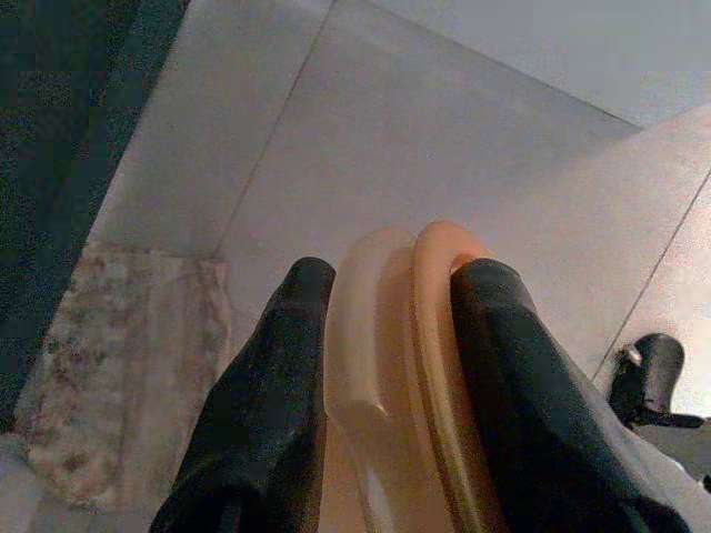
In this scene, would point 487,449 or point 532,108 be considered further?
point 532,108

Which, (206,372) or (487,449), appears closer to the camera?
(487,449)

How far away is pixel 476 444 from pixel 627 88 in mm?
594

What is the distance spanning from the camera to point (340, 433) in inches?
2.58

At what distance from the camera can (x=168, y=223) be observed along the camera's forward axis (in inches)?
25.47

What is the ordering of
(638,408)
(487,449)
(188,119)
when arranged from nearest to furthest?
(487,449), (638,408), (188,119)

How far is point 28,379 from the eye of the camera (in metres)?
0.602

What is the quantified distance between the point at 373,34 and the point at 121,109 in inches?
14.40

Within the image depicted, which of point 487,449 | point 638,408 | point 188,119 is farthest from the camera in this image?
point 188,119

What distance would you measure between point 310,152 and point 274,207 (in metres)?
0.094

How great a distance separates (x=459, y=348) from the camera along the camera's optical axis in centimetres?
7.3

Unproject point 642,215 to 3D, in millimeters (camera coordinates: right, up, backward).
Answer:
(380, 66, -605)

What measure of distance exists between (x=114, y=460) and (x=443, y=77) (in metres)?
0.693

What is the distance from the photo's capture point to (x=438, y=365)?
0.066m

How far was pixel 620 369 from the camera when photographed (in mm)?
606

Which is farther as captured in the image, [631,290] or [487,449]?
[631,290]

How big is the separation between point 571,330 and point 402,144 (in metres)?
0.347

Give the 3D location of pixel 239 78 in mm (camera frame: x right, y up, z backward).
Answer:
(-172, 268, -646)

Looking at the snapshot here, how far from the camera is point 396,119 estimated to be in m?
0.642

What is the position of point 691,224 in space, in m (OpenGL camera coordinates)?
(0.442, 0.054, -0.600)

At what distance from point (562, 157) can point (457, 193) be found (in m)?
0.150

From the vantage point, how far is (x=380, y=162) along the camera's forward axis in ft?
2.121

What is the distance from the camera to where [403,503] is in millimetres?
63
